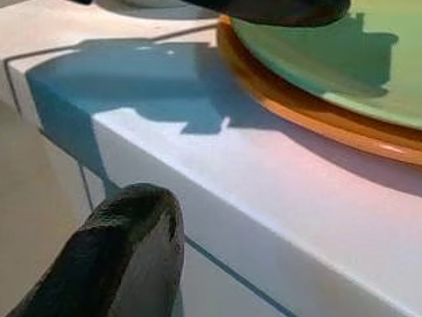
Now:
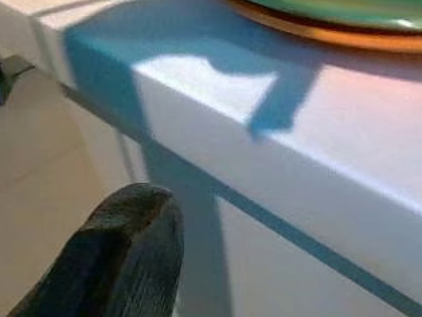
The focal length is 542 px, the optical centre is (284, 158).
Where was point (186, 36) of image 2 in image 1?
[147, 90]
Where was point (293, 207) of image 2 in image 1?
[235, 259]
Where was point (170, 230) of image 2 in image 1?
on the gripper
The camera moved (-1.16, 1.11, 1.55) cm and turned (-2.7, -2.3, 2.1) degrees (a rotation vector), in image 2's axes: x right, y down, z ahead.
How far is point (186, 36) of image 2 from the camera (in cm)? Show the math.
Match in image 1: (147, 90)
Lens distortion: small
Corrected for the turn = (147, 90) rotated by (2.7, 2.3, -2.1) degrees = (166, 69)
Shift in y = 69 - 36 = 33 px
Pixels from centre = 69 - 158 = -89 px
Depth = (focal length * move down - pixels from centre * move ahead) / shift = (542 * 1.11 - (-89) * 1.55) / 33 = (601.62 - (-137.95)) / 33 = 739.57 / 33 = 22.4 cm
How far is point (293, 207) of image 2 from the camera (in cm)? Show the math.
Match in image 1: (235, 259)
Lens distortion: small
Corrected for the turn = (235, 259) rotated by (2.7, 2.3, -2.1) degrees = (260, 234)
Shift in x = 260 - 293 = -33 px
Pixels from centre = 260 - 284 = -24 px
Depth = (focal length * move right - pixels from centre * move ahead) / shift = (542 * (-1.16) - (-24) * 1.55) / (-33) = (-628.72 - (-37.2)) / (-33) = -591.52 / (-33) = 17.9 cm
